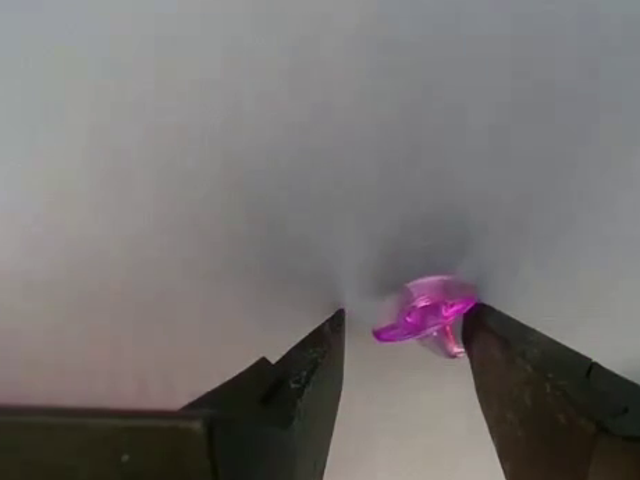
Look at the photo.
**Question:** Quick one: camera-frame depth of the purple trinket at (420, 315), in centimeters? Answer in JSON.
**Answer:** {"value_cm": 10.0}

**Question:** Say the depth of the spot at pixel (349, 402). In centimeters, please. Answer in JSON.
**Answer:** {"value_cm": 11.2}

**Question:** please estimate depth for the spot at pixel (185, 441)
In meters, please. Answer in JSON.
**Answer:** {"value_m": 0.036}

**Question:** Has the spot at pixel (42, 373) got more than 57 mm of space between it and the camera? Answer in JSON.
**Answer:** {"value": true}

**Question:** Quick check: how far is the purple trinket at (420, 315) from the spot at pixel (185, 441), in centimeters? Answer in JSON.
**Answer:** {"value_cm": 7.2}

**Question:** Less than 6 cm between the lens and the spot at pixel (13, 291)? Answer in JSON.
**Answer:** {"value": false}

